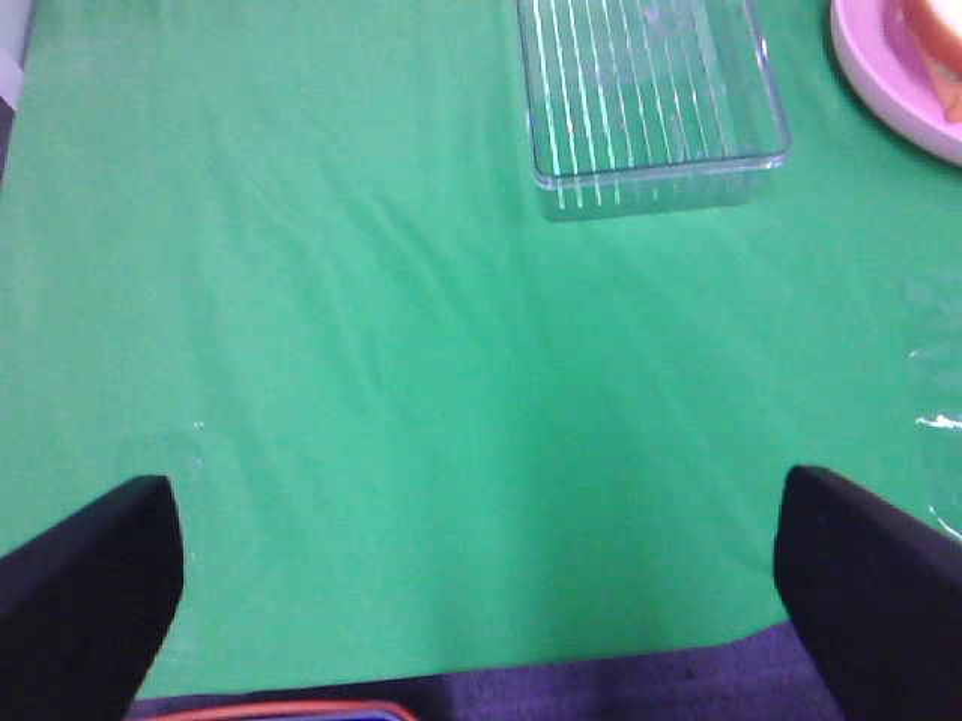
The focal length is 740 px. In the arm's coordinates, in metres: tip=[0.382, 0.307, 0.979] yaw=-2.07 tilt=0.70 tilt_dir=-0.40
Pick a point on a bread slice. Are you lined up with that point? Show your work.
Bread slice: at (926, 26)
Where the gripper would land, going straight down: (507, 563)
Error right in the image ~ 0.241 m
Error up in the image ~ 0.295 m
Image right, in the arm's axes = (cos(yaw), sin(yaw)) = (cos(-2.07), sin(-2.07)) = (-0.479, -0.878)
Image up, in the arm's axes = (-sin(yaw), cos(yaw)) = (0.878, -0.479)
Move = error right * image right + error up * image up = 0.241 * (-0.479, -0.878) + 0.295 * (0.878, -0.479) = (0.144, -0.353) m
Goal = tip + move = (0.382, 0.307) + (0.144, -0.353) = (0.526, -0.046) m
Distance to move = sqrt(0.144**2 + (-0.353)**2) = 0.381 m
Lined up (within 0.02 m)? 0.381 >= 0.02, so no
